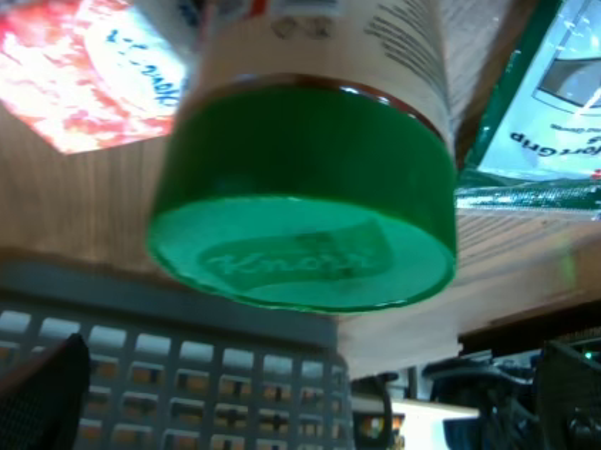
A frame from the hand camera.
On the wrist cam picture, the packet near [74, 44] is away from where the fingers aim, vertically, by 5.5 centimetres up.
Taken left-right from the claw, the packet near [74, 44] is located 6.6 centimetres left.
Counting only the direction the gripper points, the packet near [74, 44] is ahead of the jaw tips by 6.1 centimetres.
